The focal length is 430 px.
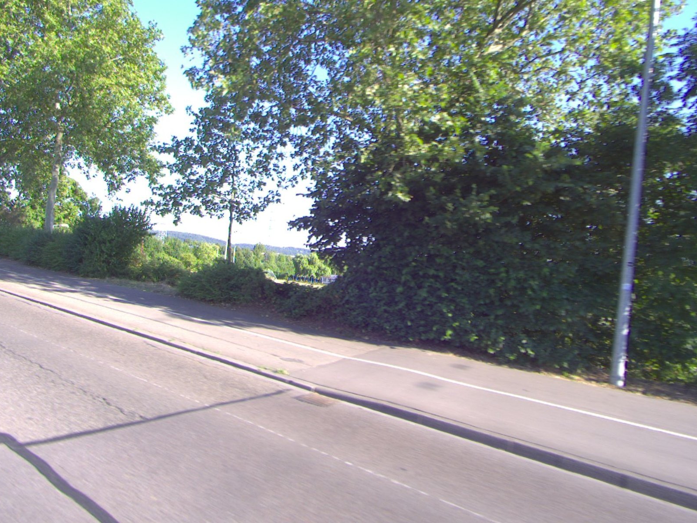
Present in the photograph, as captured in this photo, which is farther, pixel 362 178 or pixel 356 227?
pixel 356 227

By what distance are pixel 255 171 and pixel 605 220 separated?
10402 mm

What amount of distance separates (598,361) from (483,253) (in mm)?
3277

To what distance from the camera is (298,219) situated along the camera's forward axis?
10.2 m

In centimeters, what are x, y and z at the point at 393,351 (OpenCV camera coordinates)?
(93, 180, 897)

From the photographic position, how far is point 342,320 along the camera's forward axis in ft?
35.1

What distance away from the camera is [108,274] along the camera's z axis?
57.1 feet

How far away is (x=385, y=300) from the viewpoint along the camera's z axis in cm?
984

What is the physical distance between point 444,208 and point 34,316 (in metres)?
8.51

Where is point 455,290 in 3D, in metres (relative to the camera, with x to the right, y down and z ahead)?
(2.33, 0.61, 9.44)

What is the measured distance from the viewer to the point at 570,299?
8679mm

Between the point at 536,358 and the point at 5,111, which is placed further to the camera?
the point at 5,111

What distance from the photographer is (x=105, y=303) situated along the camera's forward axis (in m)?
11.0

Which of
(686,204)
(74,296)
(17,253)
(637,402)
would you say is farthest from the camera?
(17,253)

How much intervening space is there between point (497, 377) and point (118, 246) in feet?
51.2

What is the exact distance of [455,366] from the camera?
26.6 ft

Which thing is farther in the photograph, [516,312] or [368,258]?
[368,258]

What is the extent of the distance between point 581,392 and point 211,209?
12607 millimetres

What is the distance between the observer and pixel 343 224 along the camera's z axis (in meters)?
10.8

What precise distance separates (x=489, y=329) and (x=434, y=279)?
153 centimetres

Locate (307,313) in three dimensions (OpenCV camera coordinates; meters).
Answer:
(-1.11, 1.35, 11.60)

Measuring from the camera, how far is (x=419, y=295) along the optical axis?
9.30 m

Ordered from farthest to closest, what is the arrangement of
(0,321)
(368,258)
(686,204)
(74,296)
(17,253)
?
1. (17,253)
2. (74,296)
3. (368,258)
4. (686,204)
5. (0,321)
